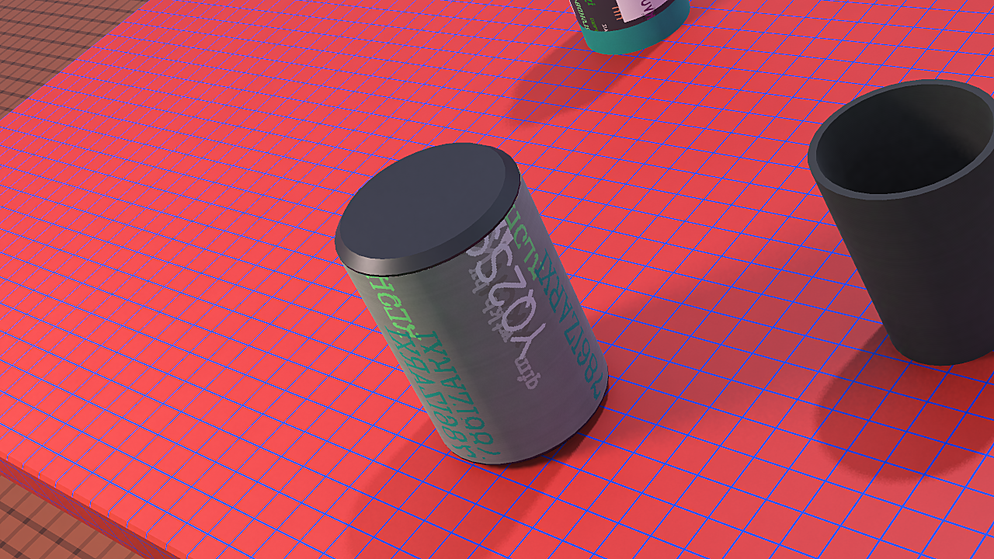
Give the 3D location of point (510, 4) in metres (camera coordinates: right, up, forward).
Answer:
(0.008, 0.161, 0.892)

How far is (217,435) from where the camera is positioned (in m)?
0.68

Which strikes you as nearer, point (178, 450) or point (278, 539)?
point (278, 539)

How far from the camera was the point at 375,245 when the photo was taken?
1.795 ft

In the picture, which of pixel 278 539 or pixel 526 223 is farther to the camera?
pixel 278 539

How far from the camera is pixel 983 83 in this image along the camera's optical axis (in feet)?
2.20

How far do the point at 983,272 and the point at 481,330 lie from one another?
0.579 feet

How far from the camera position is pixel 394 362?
676 mm

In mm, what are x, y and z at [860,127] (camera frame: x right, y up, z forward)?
(130, 55, 547)

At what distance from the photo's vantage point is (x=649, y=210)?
690mm

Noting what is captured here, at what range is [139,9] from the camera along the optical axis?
3.604ft

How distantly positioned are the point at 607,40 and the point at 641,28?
2.0cm

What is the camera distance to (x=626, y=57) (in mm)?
798

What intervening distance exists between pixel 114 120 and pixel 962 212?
62.2cm

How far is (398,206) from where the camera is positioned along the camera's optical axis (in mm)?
561

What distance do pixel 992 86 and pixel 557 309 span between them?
0.24 m

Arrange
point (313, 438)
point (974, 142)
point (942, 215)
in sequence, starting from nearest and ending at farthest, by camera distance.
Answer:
point (942, 215), point (974, 142), point (313, 438)

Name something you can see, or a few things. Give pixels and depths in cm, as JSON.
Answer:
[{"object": "can", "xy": [474, 302], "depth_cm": 54.4}]
